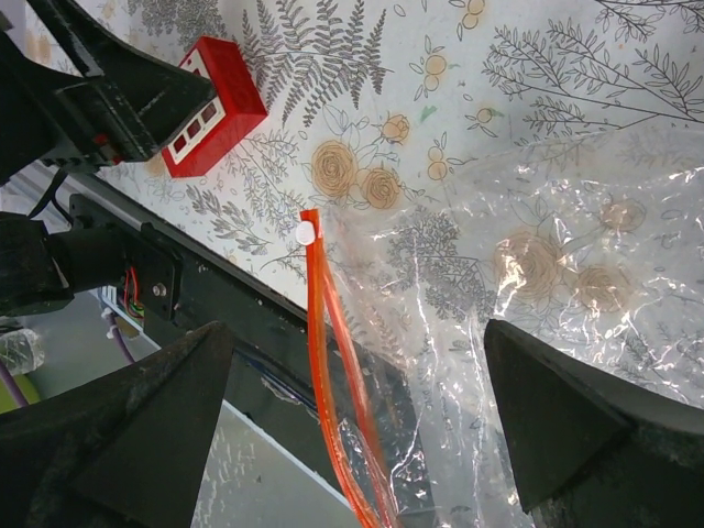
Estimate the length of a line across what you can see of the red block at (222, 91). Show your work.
Real size: about 10.4 cm
Edges: (205, 174), (233, 43)
Size in the image = sqrt((233 - 205)^2 + (174 - 43)^2) = 134 px
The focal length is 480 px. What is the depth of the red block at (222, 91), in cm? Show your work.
Distance = focal length * real size / size in the image = 480 * 10.4 / 134 = 37.3 cm
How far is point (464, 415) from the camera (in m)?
0.316
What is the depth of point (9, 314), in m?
0.402
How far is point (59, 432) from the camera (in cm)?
6.6
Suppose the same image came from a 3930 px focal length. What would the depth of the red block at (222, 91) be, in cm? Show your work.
Distance = focal length * real size / size in the image = 3930 * 10.4 / 134 = 305.0 cm
